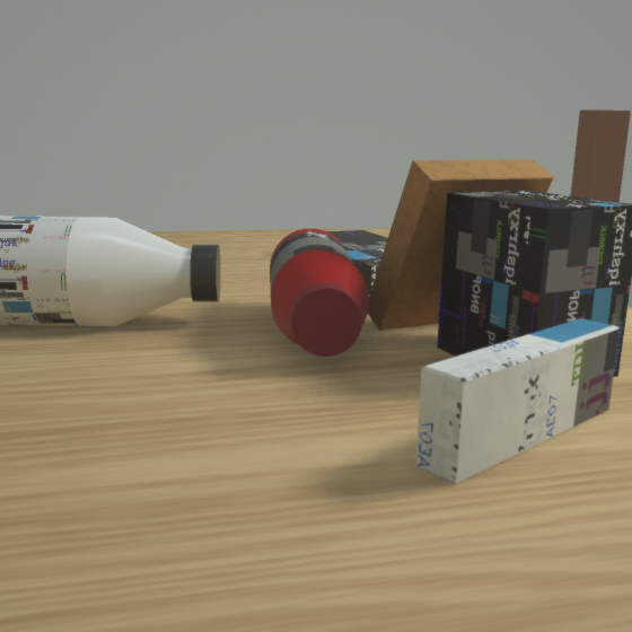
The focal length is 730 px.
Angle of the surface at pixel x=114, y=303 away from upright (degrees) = 22
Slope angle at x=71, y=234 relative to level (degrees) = 37
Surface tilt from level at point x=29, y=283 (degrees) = 89
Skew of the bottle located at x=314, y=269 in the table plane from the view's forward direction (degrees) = 4
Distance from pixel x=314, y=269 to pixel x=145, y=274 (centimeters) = 8.9
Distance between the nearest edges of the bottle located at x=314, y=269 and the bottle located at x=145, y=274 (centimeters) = 2.7
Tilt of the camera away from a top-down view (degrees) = 75
